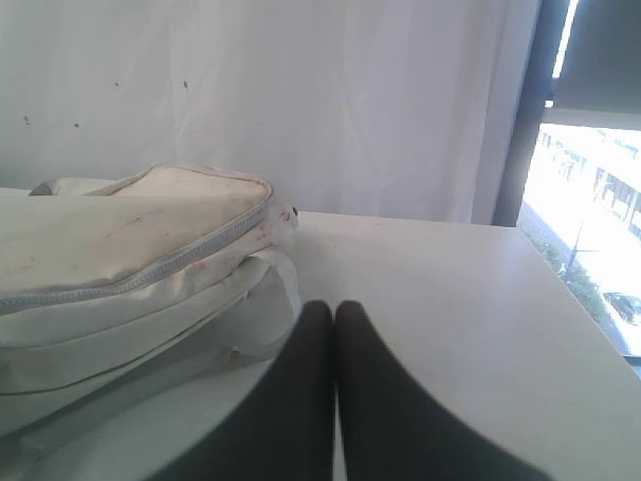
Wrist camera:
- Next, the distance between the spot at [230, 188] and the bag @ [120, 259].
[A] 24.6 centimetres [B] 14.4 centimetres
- B
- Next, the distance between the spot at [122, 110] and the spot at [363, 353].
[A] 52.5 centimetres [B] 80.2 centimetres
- B
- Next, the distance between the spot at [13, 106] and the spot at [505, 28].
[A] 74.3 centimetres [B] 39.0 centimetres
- A
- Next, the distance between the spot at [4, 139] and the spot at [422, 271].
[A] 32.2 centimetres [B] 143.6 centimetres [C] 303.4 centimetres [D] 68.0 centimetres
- D
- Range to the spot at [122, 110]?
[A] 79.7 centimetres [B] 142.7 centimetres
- A
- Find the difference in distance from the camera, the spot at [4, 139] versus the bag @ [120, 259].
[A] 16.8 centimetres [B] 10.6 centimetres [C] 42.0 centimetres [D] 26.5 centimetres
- C
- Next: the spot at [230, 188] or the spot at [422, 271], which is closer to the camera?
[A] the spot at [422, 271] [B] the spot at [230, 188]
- B
